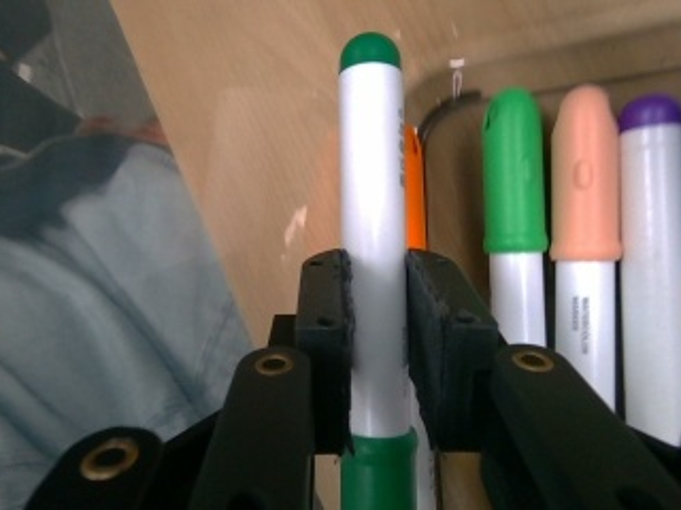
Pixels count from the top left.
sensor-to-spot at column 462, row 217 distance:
6.0 in
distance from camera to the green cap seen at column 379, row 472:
3.7 in
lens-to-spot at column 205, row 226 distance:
7.4 in
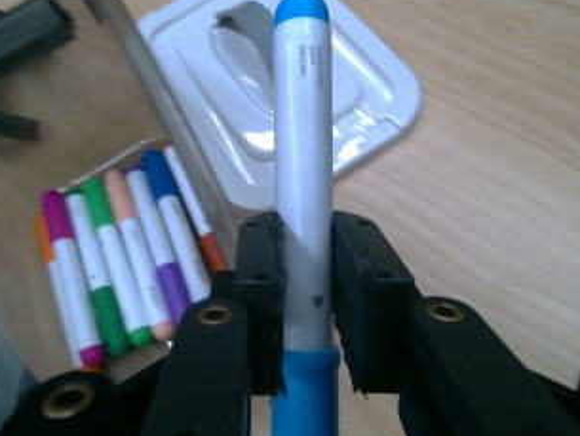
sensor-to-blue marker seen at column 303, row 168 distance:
3.8 in
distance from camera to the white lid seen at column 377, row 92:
12.2 in
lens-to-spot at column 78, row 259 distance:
11.2 in
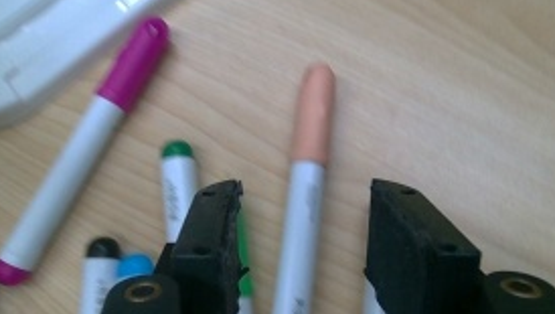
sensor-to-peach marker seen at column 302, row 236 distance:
7.0 in
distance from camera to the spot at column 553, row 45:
8.3 in
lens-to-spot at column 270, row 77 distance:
8.4 in
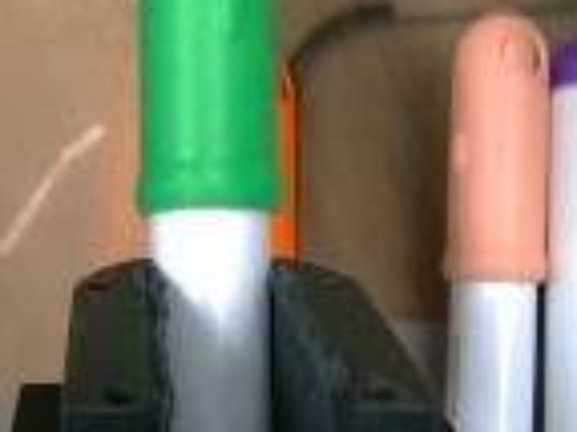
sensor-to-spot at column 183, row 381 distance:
3.7 in
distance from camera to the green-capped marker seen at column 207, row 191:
3.8 in
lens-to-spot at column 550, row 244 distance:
6.3 in
